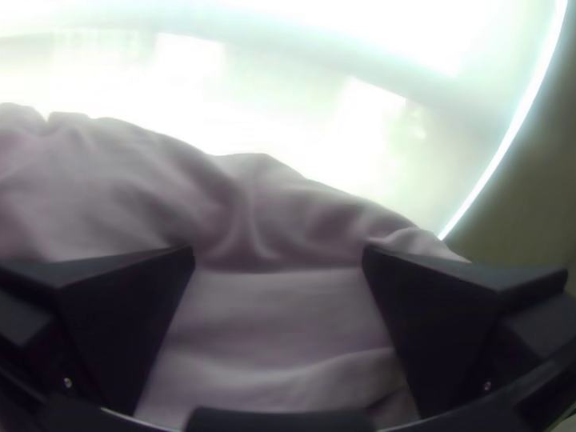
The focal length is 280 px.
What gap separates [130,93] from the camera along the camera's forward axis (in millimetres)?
297

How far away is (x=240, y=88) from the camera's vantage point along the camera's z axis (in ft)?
1.01

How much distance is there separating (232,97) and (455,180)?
0.39m

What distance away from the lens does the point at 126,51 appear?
0.26 meters

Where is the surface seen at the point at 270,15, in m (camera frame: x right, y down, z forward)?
(-0.019, -0.224, 0.249)

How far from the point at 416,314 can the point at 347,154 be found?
329 millimetres

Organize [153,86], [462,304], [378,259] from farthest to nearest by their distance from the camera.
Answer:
[153,86] > [378,259] > [462,304]

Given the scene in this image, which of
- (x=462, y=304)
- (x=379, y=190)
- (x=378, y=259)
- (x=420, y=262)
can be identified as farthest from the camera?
(x=379, y=190)

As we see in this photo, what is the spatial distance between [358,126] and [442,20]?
0.631 ft

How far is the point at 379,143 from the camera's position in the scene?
368mm

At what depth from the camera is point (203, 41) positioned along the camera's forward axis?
10.43 inches

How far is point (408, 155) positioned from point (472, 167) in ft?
0.47

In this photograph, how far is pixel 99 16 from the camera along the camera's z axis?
0.719 feet

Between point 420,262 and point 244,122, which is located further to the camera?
point 244,122

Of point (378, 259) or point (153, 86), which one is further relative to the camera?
point (153, 86)

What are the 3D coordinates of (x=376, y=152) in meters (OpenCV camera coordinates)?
(0.129, -0.090, 0.377)

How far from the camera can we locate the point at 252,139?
0.36 meters

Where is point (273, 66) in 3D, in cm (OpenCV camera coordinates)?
(-1.7, -17.8, 29.2)

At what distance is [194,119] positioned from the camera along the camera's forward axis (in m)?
0.33

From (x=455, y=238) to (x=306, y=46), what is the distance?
18.88 inches

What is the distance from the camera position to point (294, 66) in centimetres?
29.3

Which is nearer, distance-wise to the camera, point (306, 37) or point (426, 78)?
point (306, 37)

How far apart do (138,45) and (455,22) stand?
415 mm
